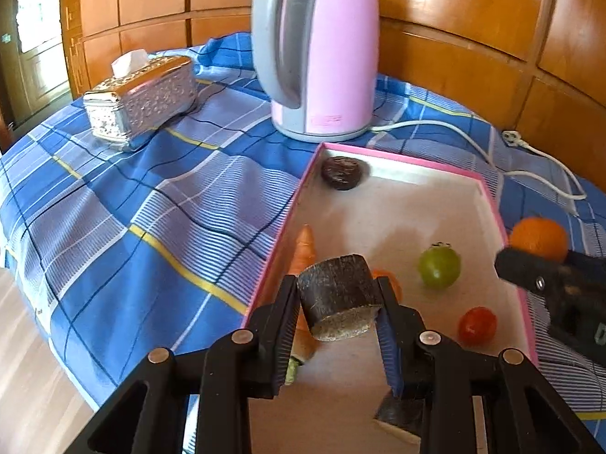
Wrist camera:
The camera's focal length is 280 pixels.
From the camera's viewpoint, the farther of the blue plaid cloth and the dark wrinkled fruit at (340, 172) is the dark wrinkled fruit.
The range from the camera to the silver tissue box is 28.5cm.
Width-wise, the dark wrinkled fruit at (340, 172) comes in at 4.1cm.
